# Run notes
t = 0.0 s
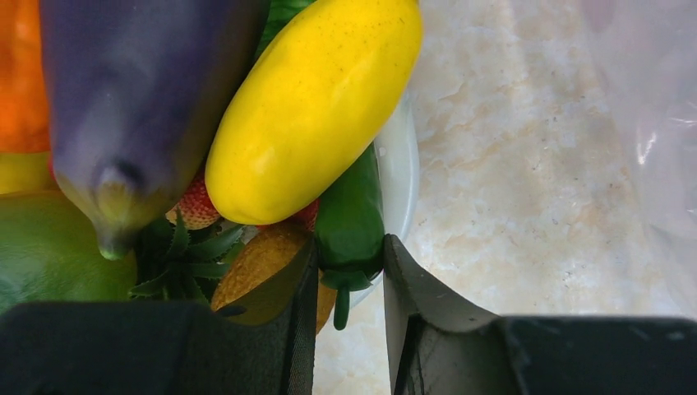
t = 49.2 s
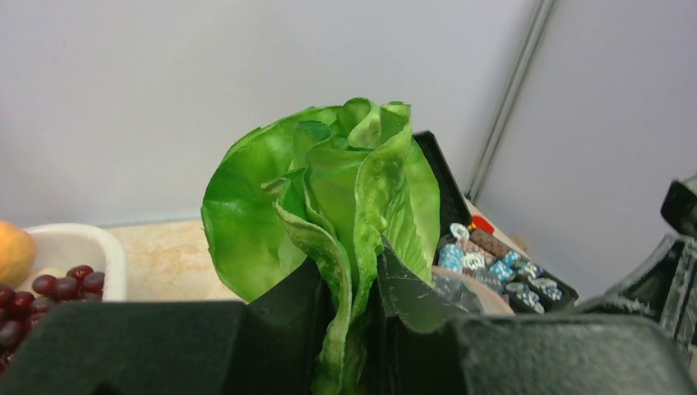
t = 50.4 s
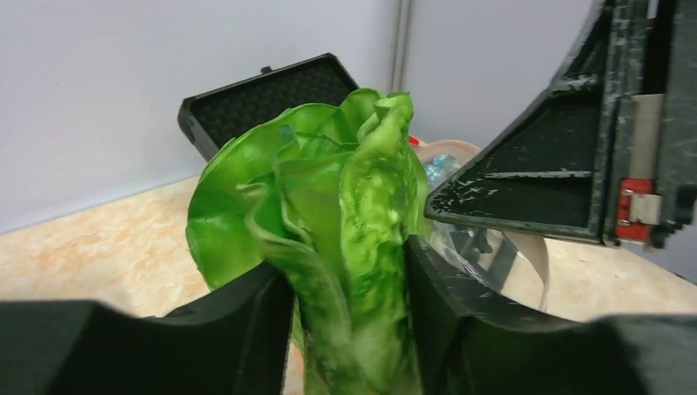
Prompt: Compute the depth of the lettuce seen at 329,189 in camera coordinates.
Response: About 10.7 cm

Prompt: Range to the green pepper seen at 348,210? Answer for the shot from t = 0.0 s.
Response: About 15.2 cm

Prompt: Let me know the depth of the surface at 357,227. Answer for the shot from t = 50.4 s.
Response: About 10.6 cm

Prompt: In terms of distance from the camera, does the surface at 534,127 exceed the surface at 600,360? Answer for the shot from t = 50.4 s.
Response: Yes

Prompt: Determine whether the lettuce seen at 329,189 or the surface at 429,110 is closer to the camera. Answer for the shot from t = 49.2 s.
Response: The lettuce seen at 329,189

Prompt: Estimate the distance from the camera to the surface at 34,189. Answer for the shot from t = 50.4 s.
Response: About 52.9 cm

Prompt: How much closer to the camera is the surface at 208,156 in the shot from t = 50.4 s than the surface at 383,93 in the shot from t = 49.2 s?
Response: 22.6 cm

